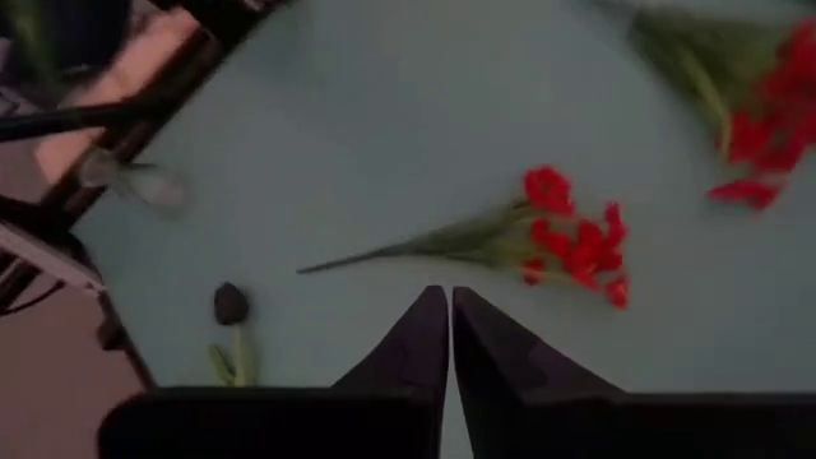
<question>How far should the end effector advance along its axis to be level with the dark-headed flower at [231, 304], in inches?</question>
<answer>Roughly 11.3 inches</answer>
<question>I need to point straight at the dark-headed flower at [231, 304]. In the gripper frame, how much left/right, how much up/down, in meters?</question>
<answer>Left 0.203 meters / down 0.171 meters</answer>
